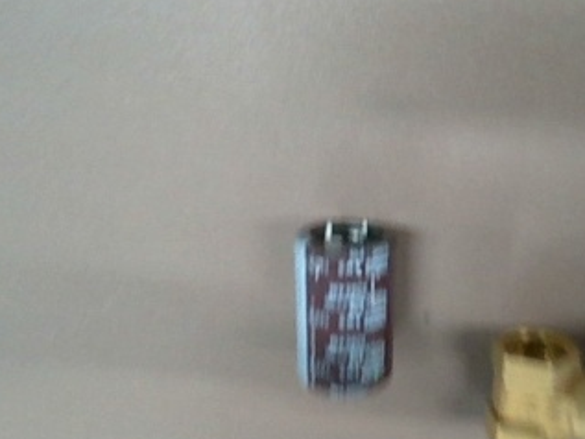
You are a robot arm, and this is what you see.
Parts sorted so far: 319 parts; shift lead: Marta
Input: depth from camera for the table at (146, 438)
Output: 26.6 cm
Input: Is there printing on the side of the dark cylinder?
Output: Yes, pale printing.
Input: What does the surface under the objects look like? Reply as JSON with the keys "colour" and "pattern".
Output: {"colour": "pale greyish beige", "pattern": "plain"}
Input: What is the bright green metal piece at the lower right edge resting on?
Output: It's gold-coloured, not green; it's on a plain pale surface.
Input: the depth at the spot at pixel (176, 135)?
Output: 22.9 cm
Input: Give the depth of the spot at pixel (434, 4) relative to the camera.
Output: 19.9 cm
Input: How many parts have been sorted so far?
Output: So far, 319 parts have been sorted.
Input: the depth at the spot at pixel (274, 19)?
Output: 21.1 cm
